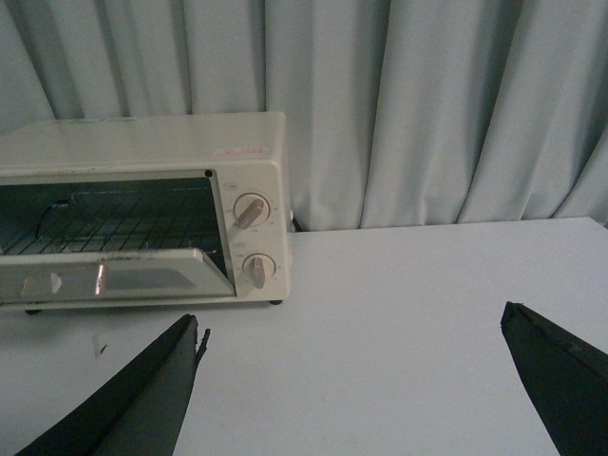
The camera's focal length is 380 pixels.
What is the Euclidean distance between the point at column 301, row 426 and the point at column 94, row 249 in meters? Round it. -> 0.34m.
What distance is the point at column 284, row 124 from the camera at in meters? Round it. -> 0.50m.
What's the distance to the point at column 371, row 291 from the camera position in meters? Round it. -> 0.52m.
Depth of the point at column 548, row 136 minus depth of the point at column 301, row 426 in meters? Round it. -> 0.21m.
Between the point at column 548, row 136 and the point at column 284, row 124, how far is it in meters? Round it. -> 0.39m.
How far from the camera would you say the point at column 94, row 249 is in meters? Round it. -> 0.49m.
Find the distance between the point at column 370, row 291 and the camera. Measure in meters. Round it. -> 0.52m.
